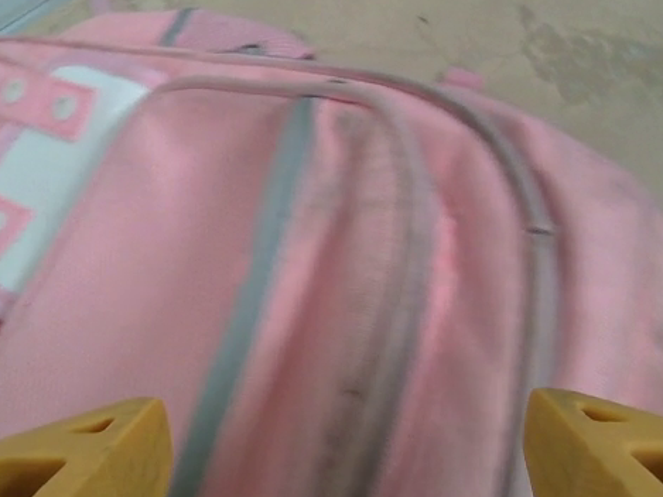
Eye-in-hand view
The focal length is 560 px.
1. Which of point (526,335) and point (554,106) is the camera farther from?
That's point (554,106).
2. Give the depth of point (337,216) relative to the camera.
6.5 inches.
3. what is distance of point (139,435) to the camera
Its depth is about 3.3 inches.
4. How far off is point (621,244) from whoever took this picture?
The camera is 6.1 inches from point (621,244).
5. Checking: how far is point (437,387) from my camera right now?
Roughly 5.6 inches.
